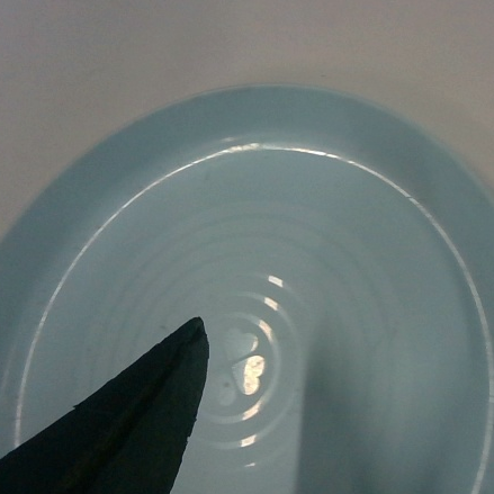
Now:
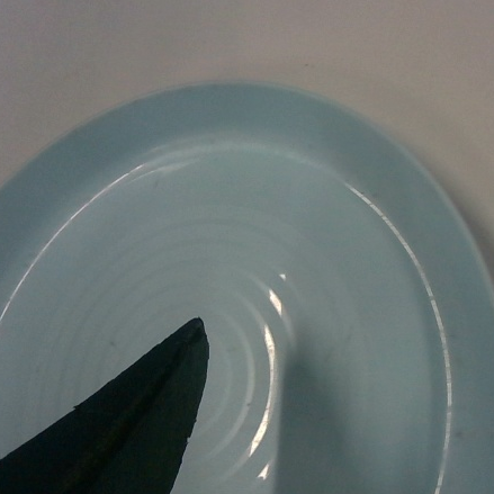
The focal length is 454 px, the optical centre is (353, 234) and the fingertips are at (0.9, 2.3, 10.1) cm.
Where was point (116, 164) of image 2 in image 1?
[159, 163]
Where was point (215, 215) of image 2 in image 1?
[256, 212]
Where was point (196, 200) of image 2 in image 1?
[237, 198]
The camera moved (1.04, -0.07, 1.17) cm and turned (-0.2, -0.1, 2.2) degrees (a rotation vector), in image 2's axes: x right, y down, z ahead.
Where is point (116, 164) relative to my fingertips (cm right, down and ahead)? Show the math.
In image 1: (159, 163)
Lens distortion: small
With the camera's turn undone = (159, 163) rotated by (0.2, 0.1, -2.2) degrees = (157, 169)
Shift in x = 157 - 116 = 41 px
Pixels from centre = 157 - 353 = -196 px
Depth = (focal length · move right - pixels from centre · move ahead) / shift = (454 · 1.04 - (-196) · 1.17) / 41 = (472.16 - (-229.32)) / 41 = 701.48 / 41 = 17.1 cm
Right of the camera = (x - centre x) · depth / focal length = (116 - 353) · 17.1 / 454 = -8.9 cm
Down from the camera = (y - centre y) · depth / focal length = (164 - 234) · 17.1 / 454 = -2.6 cm
Offset = (right, down, depth) - fingertips = (-8.9, -2.6, 17.1) - (0.9, 2.3, 10.1) = (-9.8, -4.9, 7.0) cm
Between the fingers? no
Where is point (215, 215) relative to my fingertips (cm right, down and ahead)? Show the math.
In image 1: (256, 212)
Lens distortion: small
With the camera's turn undone = (256, 212) rotated by (0.2, 0.1, -2.2) degrees = (256, 214)
Shift in x = 256 - 215 = 41 px
Pixels from centre = 256 - 353 = -97 px
Depth = (focal length · move right - pixels from centre · move ahead) / shift = (454 · 1.04 - (-97) · 1.17) / 41 = (472.16 - (-113.49)) / 41 = 585.65 / 41 = 14.3 cm
Right of the camera = (x - centre x) · depth / focal length = (215 - 353) · 14.3 / 454 = -4.3 cm
Down from the camera = (y - centre y) · depth / focal length = (215 - 234) · 14.3 / 454 = -0.6 cm
Offset = (right, down, depth) - fingertips = (-4.3, -0.6, 14.3) - (0.9, 2.3, 10.1) = (-5.2, -2.9, 4.2) cm
Between the fingers? no
